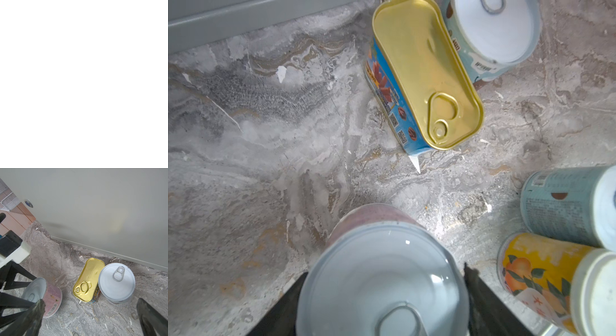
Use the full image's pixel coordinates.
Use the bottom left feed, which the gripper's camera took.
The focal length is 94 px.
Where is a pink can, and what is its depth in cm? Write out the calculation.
Position in the image: (52, 299)
Endpoints: (29, 283), (58, 308)
Size in pixels = sqrt((58 - 29)**2 + (308 - 283)**2) = 38 px
True size ~ 9.4 cm
Depth = focal length * true size / size in pixels = 94 * 9.4 / 38 = 23.3 cm
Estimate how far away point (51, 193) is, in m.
0.209
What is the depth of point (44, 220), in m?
0.342
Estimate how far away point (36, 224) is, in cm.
58.6
